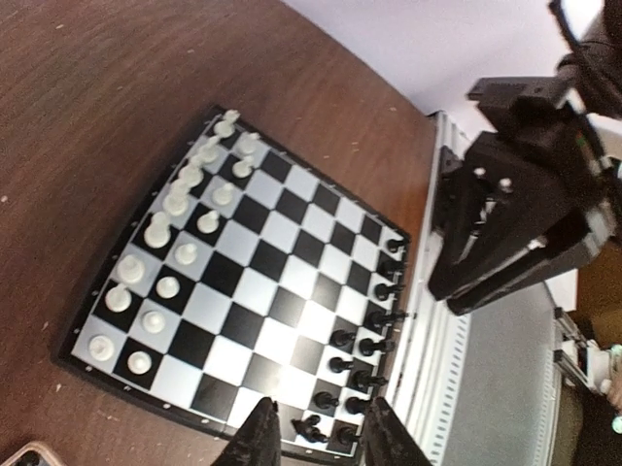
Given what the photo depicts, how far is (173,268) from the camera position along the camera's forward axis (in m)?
0.238

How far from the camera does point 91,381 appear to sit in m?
0.178

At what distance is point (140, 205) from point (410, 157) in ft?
1.299

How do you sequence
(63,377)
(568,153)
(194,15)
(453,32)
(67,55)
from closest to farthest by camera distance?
1. (568,153)
2. (63,377)
3. (67,55)
4. (194,15)
5. (453,32)

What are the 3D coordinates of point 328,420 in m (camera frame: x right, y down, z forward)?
(0.007, 0.160, 0.266)

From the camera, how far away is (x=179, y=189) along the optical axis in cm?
25.9

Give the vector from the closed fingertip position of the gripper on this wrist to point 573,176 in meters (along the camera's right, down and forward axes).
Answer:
(0.100, -0.079, 0.009)

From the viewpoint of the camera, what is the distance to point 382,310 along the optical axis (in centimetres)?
33.9

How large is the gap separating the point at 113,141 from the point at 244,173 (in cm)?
13.1

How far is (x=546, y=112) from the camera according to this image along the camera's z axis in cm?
9.9

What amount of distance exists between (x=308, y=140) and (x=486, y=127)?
0.460m

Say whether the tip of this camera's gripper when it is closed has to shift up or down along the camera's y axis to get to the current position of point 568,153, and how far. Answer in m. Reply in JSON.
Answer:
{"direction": "up", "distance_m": 0.087}

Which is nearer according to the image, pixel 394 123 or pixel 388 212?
pixel 388 212

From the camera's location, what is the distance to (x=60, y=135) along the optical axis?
22.4 centimetres

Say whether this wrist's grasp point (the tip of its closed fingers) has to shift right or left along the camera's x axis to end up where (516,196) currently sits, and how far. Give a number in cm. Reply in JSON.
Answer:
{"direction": "right", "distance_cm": 7.6}

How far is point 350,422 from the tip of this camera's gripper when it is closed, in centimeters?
21.9

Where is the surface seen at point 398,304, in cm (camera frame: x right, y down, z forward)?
(8.8, 7.0, 35.8)

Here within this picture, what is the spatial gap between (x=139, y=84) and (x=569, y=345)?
1.015 meters

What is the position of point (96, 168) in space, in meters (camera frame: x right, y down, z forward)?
(-0.197, -0.065, 0.238)

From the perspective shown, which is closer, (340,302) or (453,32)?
(340,302)

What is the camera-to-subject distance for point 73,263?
20.8cm

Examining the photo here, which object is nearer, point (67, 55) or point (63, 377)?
point (63, 377)

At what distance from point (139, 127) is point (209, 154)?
8.0 centimetres

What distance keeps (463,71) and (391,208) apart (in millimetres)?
340

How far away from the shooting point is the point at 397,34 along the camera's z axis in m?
0.489

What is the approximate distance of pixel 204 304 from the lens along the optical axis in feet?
0.799

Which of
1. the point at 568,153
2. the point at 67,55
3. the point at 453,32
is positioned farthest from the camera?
the point at 453,32
